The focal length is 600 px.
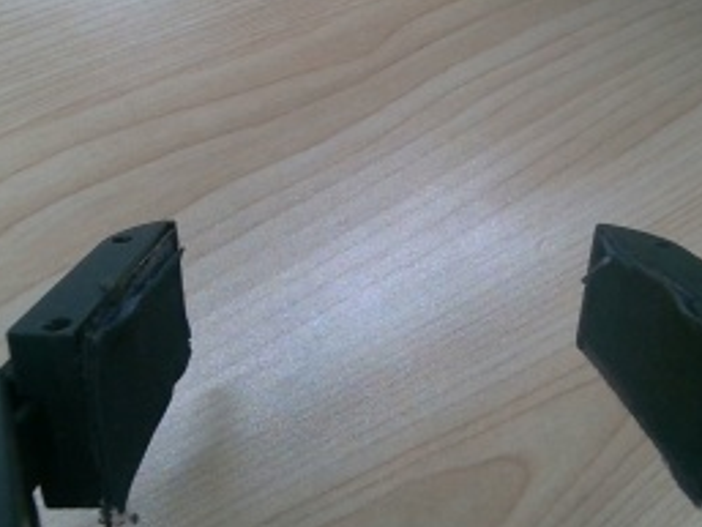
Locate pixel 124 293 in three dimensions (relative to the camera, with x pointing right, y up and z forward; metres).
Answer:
(-0.032, -0.004, 0.083)

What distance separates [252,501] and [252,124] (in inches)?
3.98

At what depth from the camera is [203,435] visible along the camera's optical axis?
13.2 centimetres

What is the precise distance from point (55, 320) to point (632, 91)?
0.614ft

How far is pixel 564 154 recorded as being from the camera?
179mm

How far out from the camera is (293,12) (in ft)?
0.628

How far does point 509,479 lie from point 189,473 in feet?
0.237

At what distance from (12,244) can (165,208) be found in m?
0.038

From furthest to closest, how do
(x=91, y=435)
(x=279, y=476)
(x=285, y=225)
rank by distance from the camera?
(x=285, y=225)
(x=279, y=476)
(x=91, y=435)

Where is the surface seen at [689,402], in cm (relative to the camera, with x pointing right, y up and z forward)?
(4.6, -1.9, 8.0)

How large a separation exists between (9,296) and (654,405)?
0.452ft

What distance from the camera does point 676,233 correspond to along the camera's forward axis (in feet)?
0.562

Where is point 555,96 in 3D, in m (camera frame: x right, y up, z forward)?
(0.065, 0.053, 0.189)

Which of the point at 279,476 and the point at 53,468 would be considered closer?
the point at 53,468

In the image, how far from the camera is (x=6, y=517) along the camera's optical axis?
5.2 centimetres

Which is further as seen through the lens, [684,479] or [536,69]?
[536,69]

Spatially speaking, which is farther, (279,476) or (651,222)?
(651,222)

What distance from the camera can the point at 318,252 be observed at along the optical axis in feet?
0.509

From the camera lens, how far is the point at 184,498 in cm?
12.6

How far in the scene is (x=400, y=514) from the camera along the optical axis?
0.130 metres

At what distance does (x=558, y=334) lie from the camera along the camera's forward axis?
15.3 cm

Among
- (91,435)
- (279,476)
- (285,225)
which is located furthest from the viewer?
(285,225)

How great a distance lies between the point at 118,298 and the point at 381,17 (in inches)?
5.85
